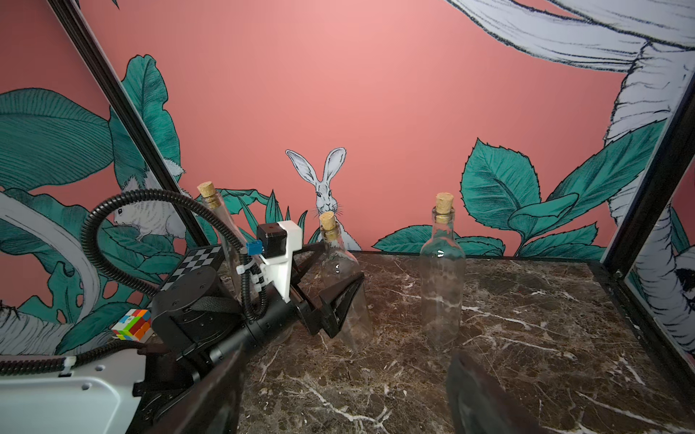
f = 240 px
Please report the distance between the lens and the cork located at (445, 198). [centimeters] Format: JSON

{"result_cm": 32.6}

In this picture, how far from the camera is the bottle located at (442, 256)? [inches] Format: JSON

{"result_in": 14.0}

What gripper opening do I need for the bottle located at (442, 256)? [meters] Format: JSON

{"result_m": 0.064}

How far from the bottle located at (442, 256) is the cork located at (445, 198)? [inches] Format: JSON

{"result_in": 3.3}

